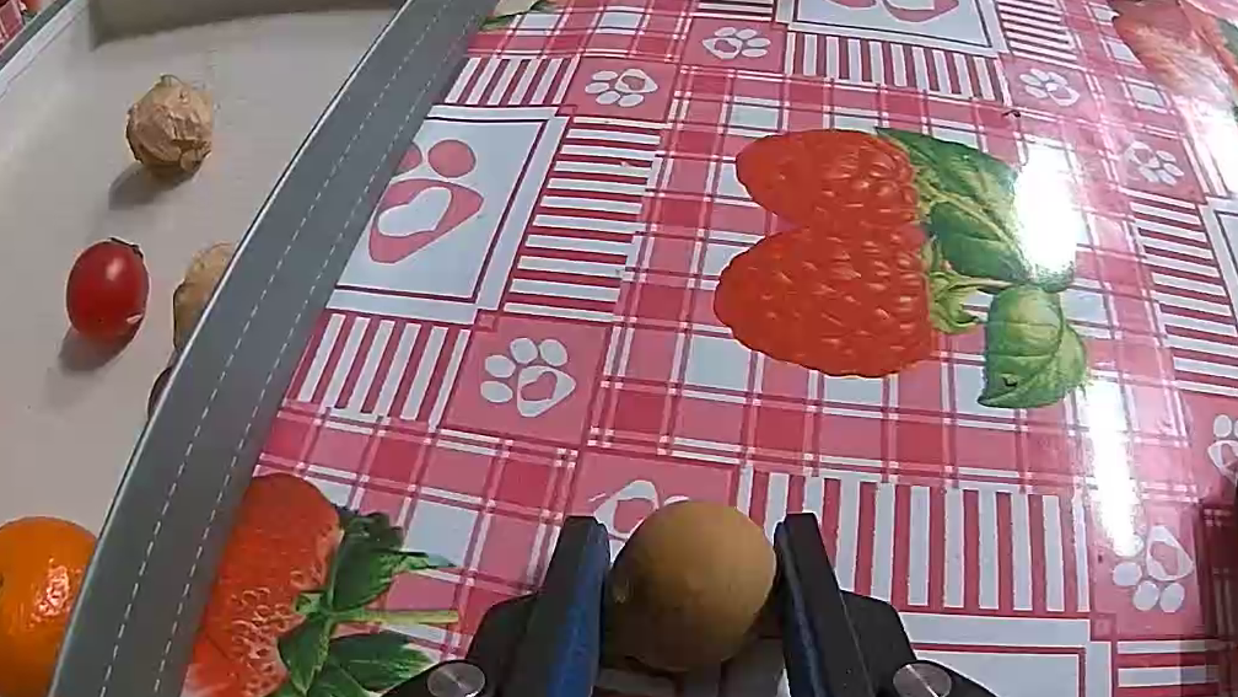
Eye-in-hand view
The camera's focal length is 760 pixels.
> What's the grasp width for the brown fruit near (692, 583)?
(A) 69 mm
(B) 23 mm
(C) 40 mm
(B)
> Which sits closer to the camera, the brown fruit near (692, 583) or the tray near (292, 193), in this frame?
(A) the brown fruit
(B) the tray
(A)
